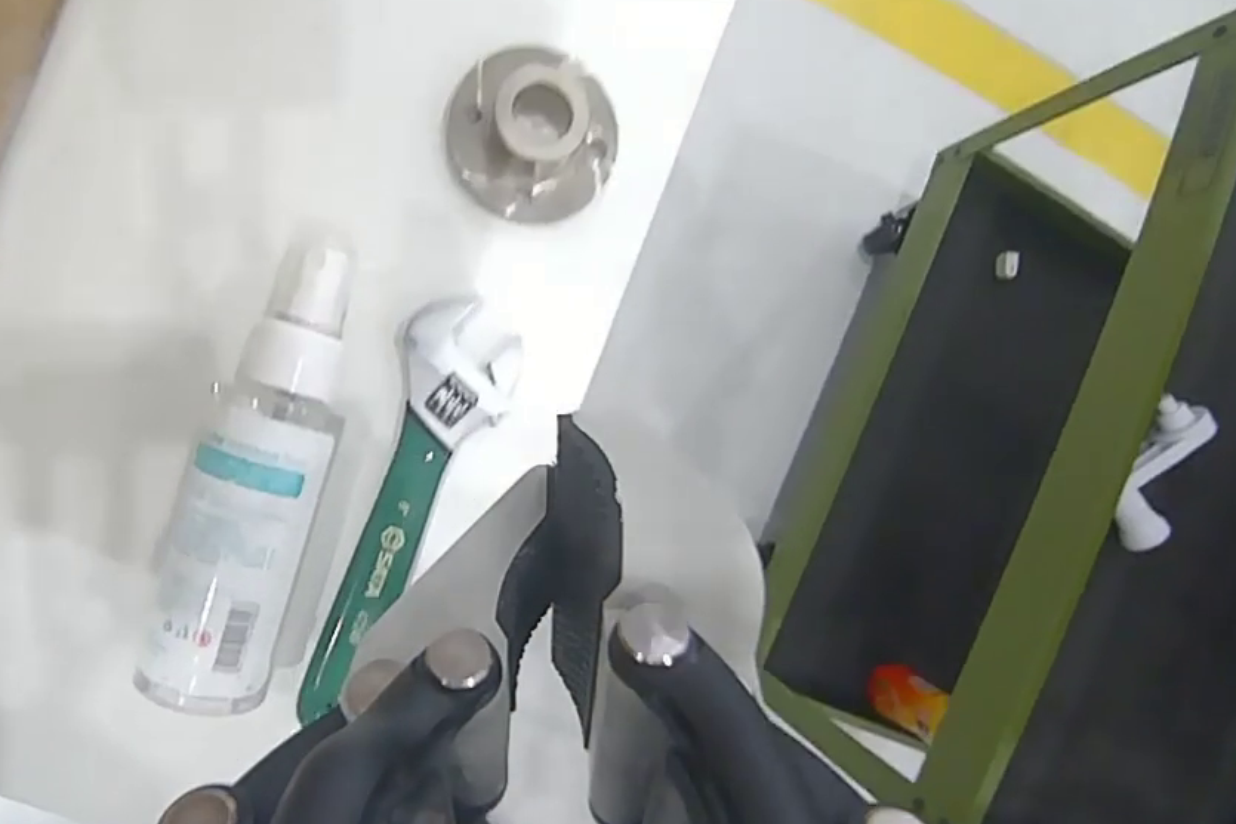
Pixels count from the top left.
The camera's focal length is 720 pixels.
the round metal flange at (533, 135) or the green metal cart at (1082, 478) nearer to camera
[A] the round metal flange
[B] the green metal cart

A

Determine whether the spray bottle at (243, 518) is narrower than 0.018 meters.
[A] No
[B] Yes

A

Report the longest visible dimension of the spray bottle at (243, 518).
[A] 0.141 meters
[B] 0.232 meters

A

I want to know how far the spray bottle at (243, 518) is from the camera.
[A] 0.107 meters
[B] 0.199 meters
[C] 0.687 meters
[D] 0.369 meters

B

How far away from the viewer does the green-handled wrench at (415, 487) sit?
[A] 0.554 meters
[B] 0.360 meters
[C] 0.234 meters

C

